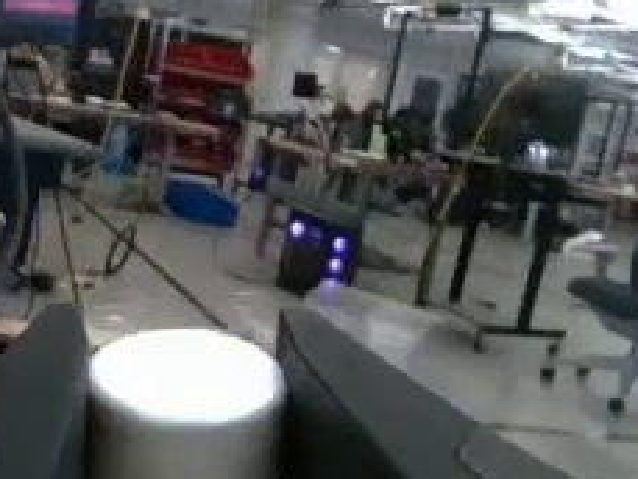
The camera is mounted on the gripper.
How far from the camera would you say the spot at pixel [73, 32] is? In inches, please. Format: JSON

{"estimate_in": 37.1}

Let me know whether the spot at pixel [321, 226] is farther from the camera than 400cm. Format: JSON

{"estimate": true}

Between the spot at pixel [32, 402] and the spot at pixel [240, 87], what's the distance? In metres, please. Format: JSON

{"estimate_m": 5.976}

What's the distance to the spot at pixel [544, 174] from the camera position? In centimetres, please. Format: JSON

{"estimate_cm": 536.5}

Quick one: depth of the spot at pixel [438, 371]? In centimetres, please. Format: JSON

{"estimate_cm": 441.2}

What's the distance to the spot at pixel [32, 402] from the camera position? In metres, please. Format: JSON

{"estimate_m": 0.076}

